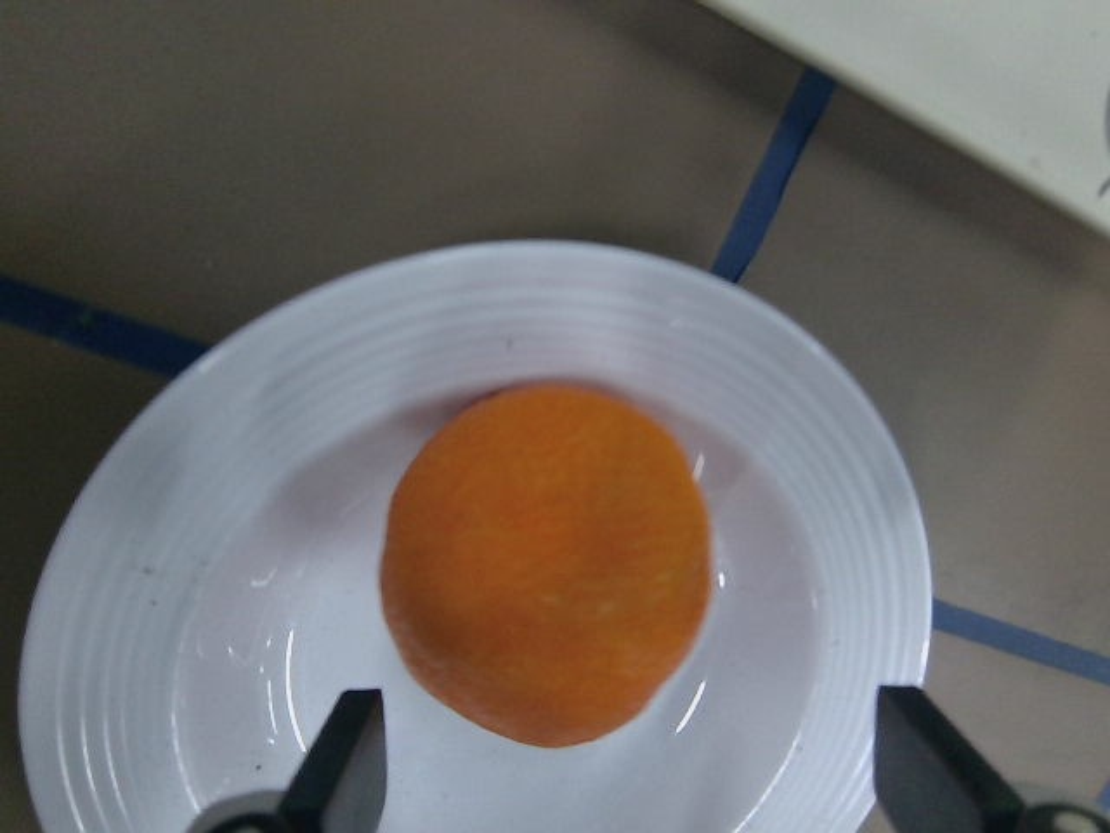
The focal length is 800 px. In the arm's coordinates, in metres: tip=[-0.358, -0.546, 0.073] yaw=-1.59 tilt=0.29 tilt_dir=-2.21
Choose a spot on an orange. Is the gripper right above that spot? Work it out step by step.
Orange: pixel (545, 559)
Going straight down, the gripper lands at: (596, 659)
Gap right in the picture ~ -0.010 m
Gap up in the picture ~ 0.024 m
Picture right, in the arm's axes = (cos(yaw), sin(yaw)) = (cos(-1.59), sin(-1.59)) = (-0.019, -1.000)
Picture up, in the arm's axes = (-sin(yaw), cos(yaw)) = (1.000, -0.019)
Move = gap right * picture right + gap up * picture up = -0.010 * (-0.019, -1.000) + 0.024 * (1.000, -0.019) = (0.024, 0.010) m
Target = tip + move = (-0.358, -0.546) + (0.024, 0.010) = (-0.334, -0.536) m
Distance to move = sqrt(0.024**2 + 0.010**2) = 0.026 m
Lined up (within 0.02 m)? 0.026 >= 0.02, so no
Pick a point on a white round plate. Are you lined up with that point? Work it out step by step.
White round plate: pixel (205, 615)
Going straight down, the gripper lands at: (596, 659)
Gap right in the picture ~ -0.086 m
Gap up in the picture ~ 0.004 m
Picture right, in the arm's axes = (cos(yaw), sin(yaw)) = (cos(-1.59), sin(-1.59)) = (-0.019, -1.000)
Picture up, in the arm's axes = (-sin(yaw), cos(yaw)) = (1.000, -0.019)
Move = gap right * picture right + gap up * picture up = -0.086 * (-0.019, -1.000) + 0.004 * (1.000, -0.019) = (0.006, 0.086) m
Target = tip + move = (-0.358, -0.546) + (0.006, 0.086) = (-0.352, -0.460) m
Distance to move = sqrt(0.006**2 + 0.086**2) = 0.086 m
Lined up (within 0.02 m)? 0.086 >= 0.02, so no
